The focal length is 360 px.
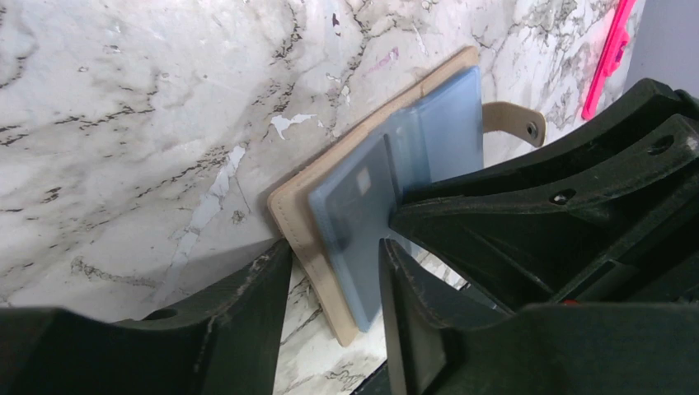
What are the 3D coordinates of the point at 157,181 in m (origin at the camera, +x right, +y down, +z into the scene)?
(-0.060, -0.006, 0.109)

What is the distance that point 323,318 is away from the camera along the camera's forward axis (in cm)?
18.4

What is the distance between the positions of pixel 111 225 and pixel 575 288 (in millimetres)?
169

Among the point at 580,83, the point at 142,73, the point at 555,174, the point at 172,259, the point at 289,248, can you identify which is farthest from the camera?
the point at 580,83

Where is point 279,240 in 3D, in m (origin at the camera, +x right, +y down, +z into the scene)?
(-0.029, 0.015, 0.141)

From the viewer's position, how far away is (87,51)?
8.9 centimetres

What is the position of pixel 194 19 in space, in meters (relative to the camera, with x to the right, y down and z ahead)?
(-0.046, -0.054, 0.104)

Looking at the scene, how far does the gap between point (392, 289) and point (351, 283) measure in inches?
3.21

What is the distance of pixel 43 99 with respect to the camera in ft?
0.28

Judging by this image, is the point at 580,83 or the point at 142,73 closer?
the point at 142,73

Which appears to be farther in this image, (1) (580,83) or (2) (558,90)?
(1) (580,83)

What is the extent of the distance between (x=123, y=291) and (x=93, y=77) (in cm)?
6.4

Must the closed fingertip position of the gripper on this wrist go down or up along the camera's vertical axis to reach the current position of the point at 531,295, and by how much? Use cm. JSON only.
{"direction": "down", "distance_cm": 2.4}

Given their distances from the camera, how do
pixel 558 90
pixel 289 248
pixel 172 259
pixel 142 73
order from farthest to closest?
pixel 558 90, pixel 289 248, pixel 172 259, pixel 142 73

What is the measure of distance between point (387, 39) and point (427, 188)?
77mm

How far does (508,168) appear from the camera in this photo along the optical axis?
171 millimetres

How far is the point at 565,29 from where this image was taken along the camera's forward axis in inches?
12.29

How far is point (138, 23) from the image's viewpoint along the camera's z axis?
0.10 m

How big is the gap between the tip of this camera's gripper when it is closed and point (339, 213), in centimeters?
1.7

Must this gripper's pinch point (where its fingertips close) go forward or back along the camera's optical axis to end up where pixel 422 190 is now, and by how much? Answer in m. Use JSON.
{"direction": "forward", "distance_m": 0.041}

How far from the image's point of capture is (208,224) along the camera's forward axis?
0.12 m

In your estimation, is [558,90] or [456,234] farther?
[558,90]

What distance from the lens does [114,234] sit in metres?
0.10

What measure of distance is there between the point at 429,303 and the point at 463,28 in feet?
0.58

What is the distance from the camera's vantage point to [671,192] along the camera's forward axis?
113 mm

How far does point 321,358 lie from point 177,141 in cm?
13.8

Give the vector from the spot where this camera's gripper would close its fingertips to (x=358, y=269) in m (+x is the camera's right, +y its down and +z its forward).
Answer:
(0.010, 0.015, 0.031)
